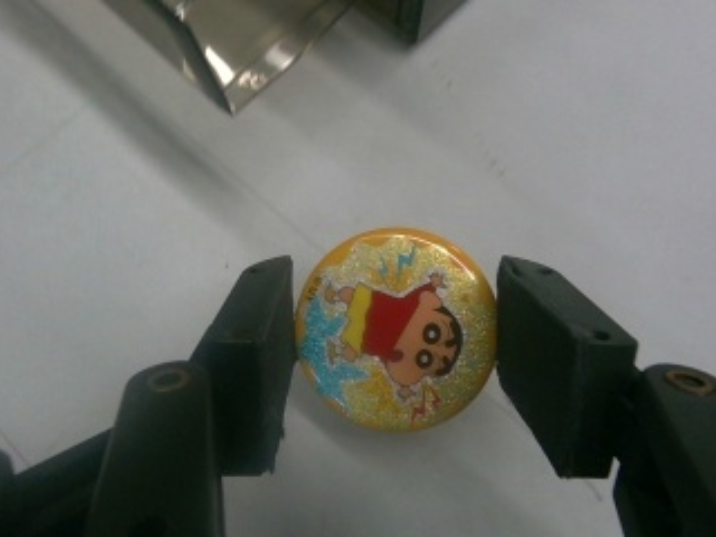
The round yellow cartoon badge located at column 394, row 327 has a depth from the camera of 8.8 centimeters.
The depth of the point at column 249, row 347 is 6.9 centimeters.
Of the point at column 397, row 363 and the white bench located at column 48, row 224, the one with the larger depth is the white bench located at column 48, row 224.
